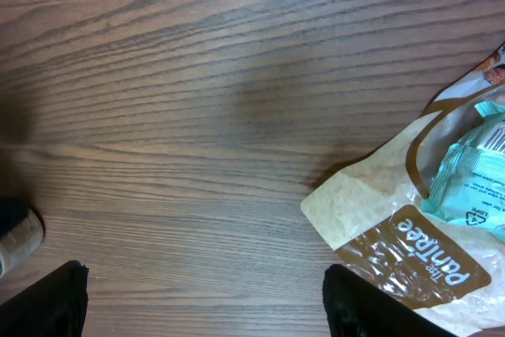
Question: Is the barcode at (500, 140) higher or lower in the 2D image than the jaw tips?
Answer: higher

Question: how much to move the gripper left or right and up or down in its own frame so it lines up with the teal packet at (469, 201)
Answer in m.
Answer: 0.151 right and 0.021 down

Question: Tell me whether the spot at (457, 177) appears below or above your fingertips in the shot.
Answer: above

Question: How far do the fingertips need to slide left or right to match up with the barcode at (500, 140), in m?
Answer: 0.164 right

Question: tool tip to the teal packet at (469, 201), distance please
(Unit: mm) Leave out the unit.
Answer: 174

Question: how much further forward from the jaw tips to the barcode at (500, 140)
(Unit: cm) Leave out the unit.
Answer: 9.2

